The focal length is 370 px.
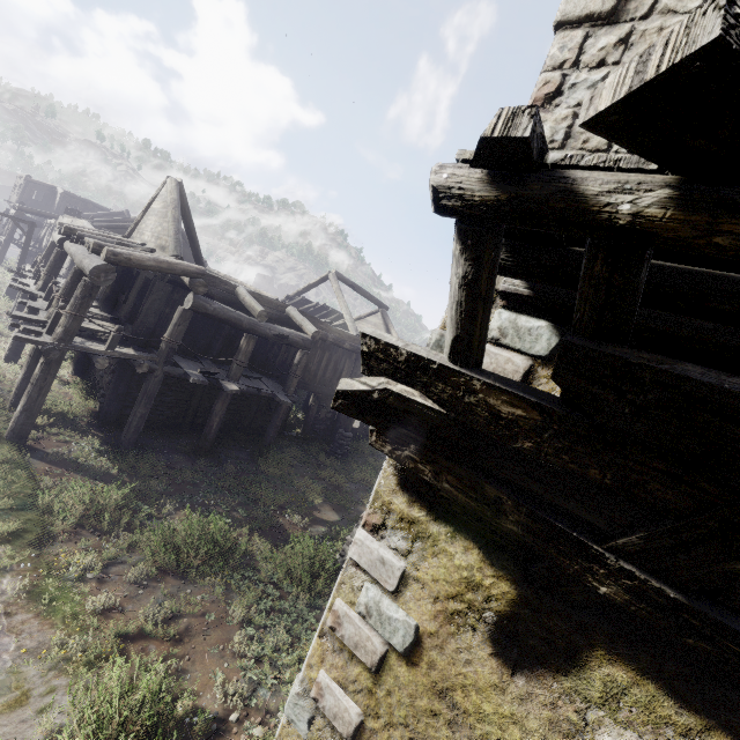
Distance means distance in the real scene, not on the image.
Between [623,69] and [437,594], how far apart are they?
4.19m

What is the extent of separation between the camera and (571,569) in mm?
2887

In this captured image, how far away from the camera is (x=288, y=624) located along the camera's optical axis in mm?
6562

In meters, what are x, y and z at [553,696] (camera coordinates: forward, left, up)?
(3.18, -1.58, -2.81)

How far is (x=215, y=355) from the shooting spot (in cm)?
1401

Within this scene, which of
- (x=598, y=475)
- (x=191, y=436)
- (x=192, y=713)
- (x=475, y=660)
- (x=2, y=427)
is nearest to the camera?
(x=598, y=475)

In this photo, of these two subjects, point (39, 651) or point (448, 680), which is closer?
point (448, 680)

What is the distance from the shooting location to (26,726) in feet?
13.0

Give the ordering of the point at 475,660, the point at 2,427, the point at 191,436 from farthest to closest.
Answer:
1. the point at 191,436
2. the point at 2,427
3. the point at 475,660

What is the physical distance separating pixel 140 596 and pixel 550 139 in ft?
28.7

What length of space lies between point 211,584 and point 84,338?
854 centimetres

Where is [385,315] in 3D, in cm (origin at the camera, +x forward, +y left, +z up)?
(2497, -105, 371)

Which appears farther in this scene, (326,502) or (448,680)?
(326,502)

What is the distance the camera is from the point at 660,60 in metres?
1.10

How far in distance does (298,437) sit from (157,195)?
12422 millimetres

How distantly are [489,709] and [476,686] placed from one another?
0.19 meters

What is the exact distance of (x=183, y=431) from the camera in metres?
13.5

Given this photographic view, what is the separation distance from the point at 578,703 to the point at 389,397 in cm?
301

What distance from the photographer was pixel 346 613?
4277mm

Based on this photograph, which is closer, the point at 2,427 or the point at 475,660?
the point at 475,660

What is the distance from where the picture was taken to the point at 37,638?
490 cm

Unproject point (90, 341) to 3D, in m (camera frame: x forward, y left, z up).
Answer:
(10.91, 8.23, 0.84)

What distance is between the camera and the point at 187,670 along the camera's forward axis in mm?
5227
